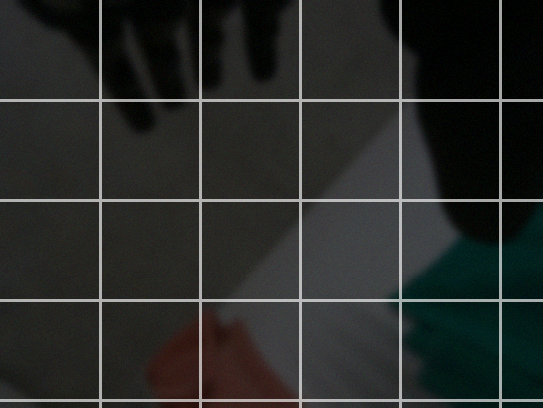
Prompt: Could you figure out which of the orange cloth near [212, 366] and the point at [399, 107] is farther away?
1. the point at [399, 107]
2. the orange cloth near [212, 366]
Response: 1

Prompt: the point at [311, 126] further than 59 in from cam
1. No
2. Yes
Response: 1

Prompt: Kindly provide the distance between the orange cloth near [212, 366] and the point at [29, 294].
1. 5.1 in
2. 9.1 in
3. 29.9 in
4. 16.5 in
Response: 4

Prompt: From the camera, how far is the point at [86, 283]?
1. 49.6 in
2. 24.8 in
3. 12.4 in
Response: 2

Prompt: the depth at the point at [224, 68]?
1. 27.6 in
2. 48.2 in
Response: 1

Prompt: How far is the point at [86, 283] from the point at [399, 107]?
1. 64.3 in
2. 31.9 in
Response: 2

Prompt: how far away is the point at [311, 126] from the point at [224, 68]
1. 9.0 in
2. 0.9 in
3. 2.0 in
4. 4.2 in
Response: 1

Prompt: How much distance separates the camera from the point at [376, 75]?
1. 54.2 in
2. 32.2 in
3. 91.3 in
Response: 2

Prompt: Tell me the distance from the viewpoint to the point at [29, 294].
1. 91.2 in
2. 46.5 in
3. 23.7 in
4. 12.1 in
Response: 3

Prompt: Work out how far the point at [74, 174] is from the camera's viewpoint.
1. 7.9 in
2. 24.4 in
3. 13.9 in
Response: 2

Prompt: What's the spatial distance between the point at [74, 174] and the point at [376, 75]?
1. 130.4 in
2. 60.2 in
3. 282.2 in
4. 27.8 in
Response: 4

